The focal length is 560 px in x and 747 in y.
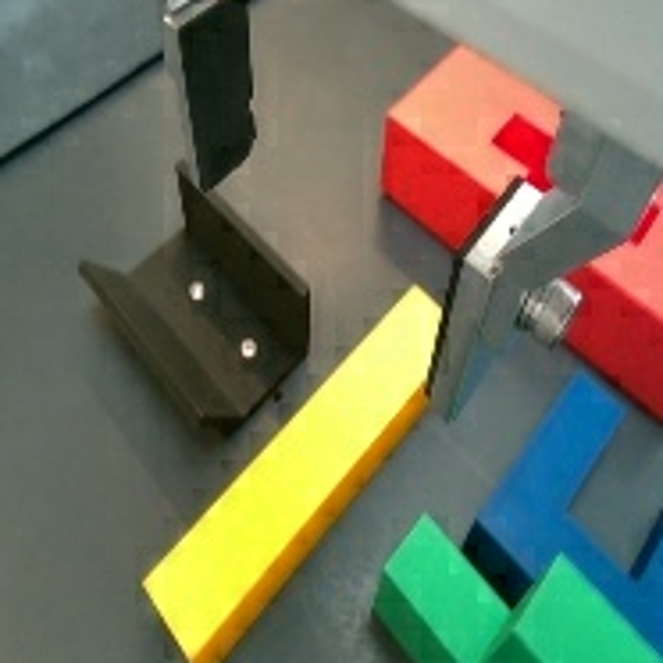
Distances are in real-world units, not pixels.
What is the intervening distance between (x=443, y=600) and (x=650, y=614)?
10.2 cm

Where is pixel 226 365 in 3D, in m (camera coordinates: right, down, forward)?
(-0.066, 0.016, 0.345)

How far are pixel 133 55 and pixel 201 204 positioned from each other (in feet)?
0.621

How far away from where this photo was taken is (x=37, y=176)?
0.424 metres

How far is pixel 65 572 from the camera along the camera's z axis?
0.285 m

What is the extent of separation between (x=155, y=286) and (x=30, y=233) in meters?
0.110

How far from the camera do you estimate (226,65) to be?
6.38 inches

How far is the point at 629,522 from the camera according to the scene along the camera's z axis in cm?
31.7

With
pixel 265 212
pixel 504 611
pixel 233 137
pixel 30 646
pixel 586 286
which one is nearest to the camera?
pixel 233 137

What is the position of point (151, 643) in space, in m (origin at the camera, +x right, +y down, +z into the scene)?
(-0.092, 0.119, 0.271)

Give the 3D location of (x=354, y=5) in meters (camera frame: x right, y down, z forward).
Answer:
(0.021, -0.236, 0.551)

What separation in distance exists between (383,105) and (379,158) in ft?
0.170

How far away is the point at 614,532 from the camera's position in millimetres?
314

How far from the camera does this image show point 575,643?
0.188 meters

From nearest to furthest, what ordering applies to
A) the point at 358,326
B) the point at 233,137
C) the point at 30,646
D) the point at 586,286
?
1. the point at 233,137
2. the point at 30,646
3. the point at 586,286
4. the point at 358,326

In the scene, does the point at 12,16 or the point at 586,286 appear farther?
the point at 12,16

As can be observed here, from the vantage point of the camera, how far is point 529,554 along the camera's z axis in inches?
10.77

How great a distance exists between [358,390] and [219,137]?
156 mm

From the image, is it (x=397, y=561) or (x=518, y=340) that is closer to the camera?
(x=397, y=561)

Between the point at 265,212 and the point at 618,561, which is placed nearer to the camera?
the point at 618,561

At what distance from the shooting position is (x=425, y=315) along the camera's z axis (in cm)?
33.1

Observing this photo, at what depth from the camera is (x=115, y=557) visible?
0.953ft
